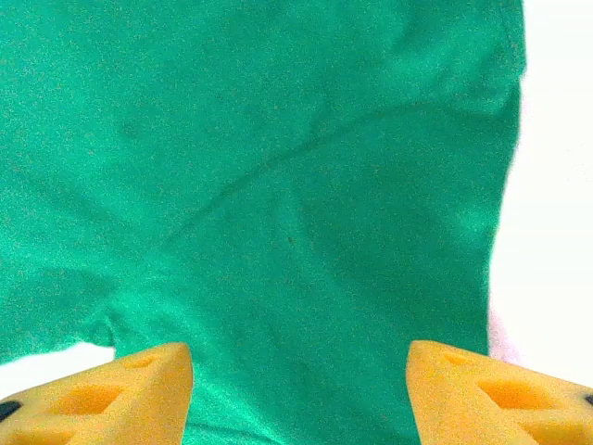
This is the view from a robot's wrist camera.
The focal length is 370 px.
Tell me the distance from the viewpoint to the surface at (25, 332).
Approximately 204mm
Tell me the distance from the viewpoint to the surface at (231, 138).
Approximately 149mm
Tell me the distance from the viewpoint to the surface at (295, 213).
Approximately 148mm
Tell me the distance from the viewpoint to the surface at (351, 235).
Approximately 144mm
Tell me the distance from the viewpoint to the surface at (474, 397).
Approximately 63mm
Tell me the distance from the viewpoint to the surface at (396, 243).
Approximately 140mm
Please tell me the depth of the surface at (242, 362) as seen from the camera.
Approximately 170mm
The surface at (25, 332) to the surface at (242, 362), how far?
Approximately 133mm
